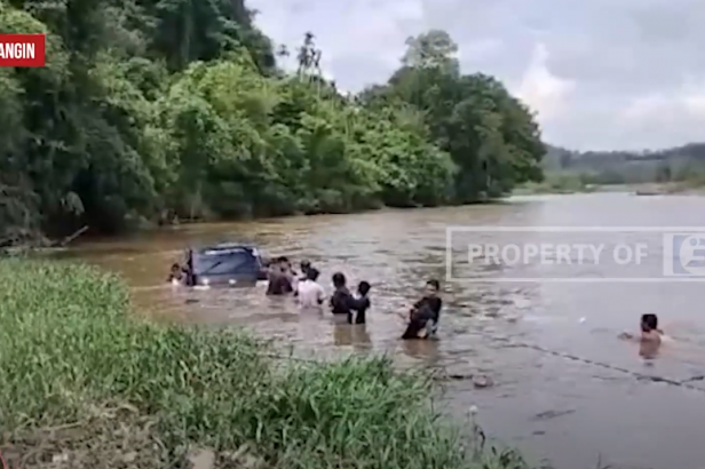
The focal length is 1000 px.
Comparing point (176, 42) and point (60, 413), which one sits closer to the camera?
point (60, 413)

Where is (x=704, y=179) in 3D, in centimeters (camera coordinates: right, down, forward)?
(2632, -415, 7455)

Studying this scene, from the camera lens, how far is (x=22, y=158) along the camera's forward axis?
25074 mm

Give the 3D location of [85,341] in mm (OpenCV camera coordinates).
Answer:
(-2114, 847, 7889)

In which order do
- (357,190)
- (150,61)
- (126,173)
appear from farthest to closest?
(357,190)
(150,61)
(126,173)

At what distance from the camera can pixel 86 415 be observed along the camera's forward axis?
603 cm

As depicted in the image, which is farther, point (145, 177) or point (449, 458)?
point (145, 177)

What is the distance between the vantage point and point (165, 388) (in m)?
6.76

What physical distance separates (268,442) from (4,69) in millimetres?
16840

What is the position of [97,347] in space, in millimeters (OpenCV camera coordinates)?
(-1958, 867, 7666)

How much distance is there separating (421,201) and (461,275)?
135ft

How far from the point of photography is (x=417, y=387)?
7.90 m

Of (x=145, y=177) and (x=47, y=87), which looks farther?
(x=145, y=177)

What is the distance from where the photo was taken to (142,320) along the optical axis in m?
10.4

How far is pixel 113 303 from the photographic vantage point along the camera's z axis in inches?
461

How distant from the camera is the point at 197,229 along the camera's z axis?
3650cm

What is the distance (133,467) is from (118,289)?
8.68 m

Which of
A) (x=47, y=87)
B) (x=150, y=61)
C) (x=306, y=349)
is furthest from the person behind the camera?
(x=150, y=61)

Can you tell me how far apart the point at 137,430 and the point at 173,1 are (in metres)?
52.9

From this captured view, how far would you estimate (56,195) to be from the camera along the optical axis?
2744cm

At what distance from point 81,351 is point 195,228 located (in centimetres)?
2998

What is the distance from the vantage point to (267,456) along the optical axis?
222 inches

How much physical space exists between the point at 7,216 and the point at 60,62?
3.86m
